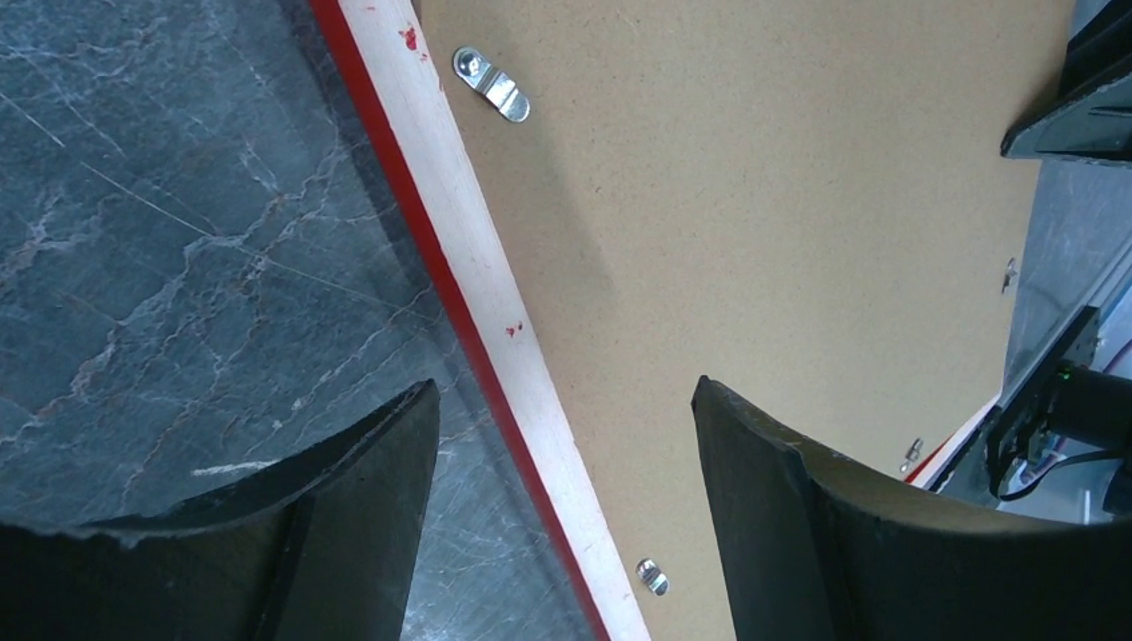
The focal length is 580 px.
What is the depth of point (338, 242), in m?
0.148
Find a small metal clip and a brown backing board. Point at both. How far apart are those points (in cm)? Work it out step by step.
Small metal clip: pixel (481, 74), depth: about 14.3 cm
Brown backing board: pixel (760, 200), depth: about 21.2 cm
Offset in the image plane: about 9.3 cm
Depth offset = 21.2 - 14.3 = 6.9 cm
Distance = sqrt(offset in the image plane^2 + depth offset^2) = sqrt(9.3^2 + 6.9^2) = 11.6 cm
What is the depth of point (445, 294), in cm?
16.4
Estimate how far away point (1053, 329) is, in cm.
50.2
